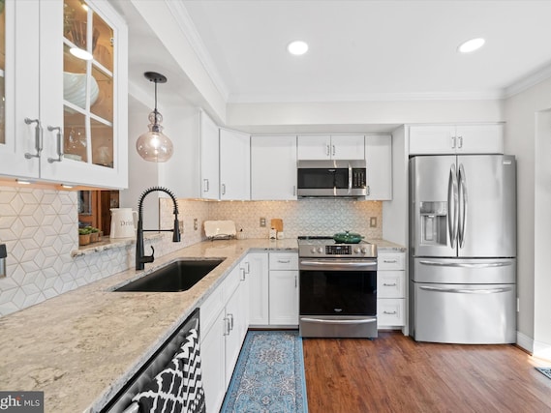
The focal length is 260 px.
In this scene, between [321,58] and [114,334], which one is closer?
[114,334]

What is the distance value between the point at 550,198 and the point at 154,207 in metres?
3.49

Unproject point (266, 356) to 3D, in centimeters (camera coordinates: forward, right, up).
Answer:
(237, -7, -134)

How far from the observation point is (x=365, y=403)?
1796 millimetres

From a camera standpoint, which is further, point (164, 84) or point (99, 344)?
point (164, 84)

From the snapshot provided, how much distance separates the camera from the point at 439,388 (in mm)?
1928

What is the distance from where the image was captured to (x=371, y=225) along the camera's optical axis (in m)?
3.33

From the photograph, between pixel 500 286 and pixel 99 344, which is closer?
pixel 99 344

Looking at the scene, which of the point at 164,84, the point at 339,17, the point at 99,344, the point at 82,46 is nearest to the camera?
the point at 99,344

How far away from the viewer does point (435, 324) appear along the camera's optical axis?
8.31ft

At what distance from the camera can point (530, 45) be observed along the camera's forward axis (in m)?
1.88

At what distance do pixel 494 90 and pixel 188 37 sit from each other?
290 cm

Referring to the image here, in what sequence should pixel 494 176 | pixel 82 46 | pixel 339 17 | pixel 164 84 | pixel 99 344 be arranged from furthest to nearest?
pixel 494 176, pixel 164 84, pixel 339 17, pixel 82 46, pixel 99 344

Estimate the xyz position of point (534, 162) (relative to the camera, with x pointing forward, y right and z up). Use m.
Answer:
(2.29, 2.35, 0.40)

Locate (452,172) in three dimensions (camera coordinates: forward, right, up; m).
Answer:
(2.50, 1.73, 0.33)

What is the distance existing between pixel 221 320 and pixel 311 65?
2.09 metres

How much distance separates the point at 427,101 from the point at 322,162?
1.24 meters

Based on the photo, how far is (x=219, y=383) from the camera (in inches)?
64.6

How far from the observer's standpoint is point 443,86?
8.32 ft

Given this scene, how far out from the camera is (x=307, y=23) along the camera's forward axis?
170 centimetres

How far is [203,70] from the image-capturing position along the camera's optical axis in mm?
2156

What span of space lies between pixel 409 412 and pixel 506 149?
2603mm

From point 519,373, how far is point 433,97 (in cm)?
259
